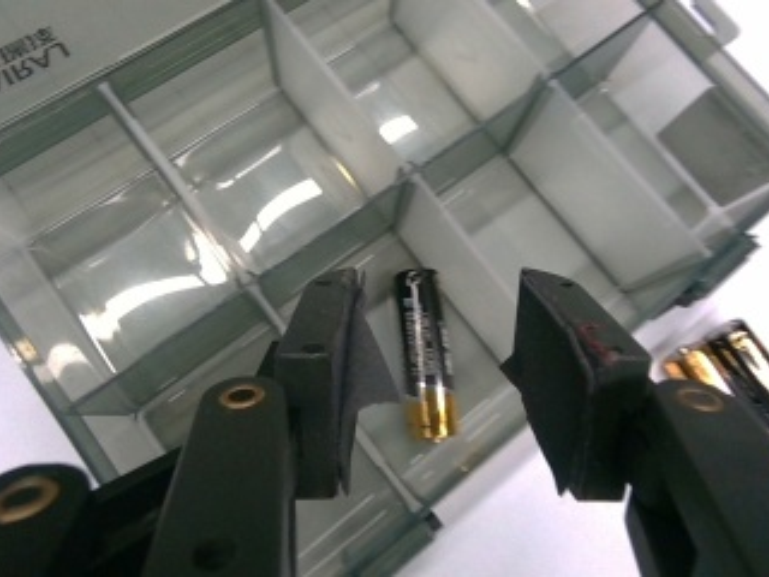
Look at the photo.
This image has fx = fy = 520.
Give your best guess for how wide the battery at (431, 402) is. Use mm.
~12 mm
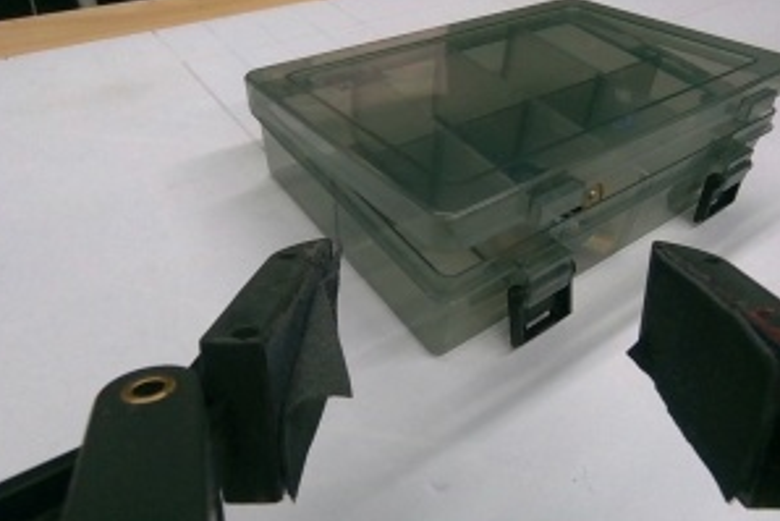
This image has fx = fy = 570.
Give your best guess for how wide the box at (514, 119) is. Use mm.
~204 mm
